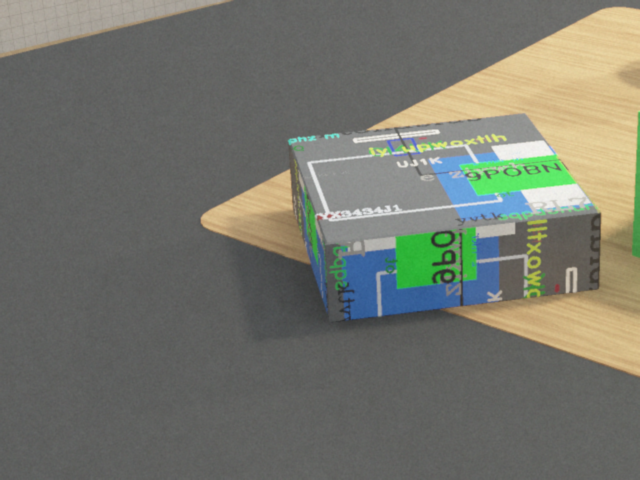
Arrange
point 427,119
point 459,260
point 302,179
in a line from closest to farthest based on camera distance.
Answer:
point 459,260 < point 302,179 < point 427,119

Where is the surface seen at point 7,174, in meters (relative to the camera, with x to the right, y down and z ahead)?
(-0.180, -0.038, 0.868)

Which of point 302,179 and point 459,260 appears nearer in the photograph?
point 459,260

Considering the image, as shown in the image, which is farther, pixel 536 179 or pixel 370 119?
pixel 370 119

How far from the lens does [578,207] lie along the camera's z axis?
2.267 feet

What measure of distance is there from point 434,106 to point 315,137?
16.2cm

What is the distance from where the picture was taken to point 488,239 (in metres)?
0.684

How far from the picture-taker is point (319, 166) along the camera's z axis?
2.458 ft

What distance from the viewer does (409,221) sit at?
0.687 m

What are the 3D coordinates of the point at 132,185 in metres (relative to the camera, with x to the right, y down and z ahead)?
(-0.105, -0.031, 0.845)

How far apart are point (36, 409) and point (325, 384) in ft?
0.403

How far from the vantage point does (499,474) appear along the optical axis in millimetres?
579

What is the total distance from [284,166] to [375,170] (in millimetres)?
126

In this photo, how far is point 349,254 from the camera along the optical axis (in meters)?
0.676

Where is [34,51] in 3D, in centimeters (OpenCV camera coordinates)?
(-20.1, -13.3, 106.4)

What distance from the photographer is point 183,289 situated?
0.730 metres

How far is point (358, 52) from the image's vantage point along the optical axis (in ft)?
3.361

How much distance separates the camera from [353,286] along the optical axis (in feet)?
2.243

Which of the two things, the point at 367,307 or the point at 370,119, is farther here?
the point at 370,119

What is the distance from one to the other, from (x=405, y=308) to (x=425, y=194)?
0.189 ft

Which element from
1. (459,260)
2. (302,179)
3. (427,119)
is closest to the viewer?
(459,260)

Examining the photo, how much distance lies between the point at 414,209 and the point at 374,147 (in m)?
0.078

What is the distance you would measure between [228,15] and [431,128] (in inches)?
14.46
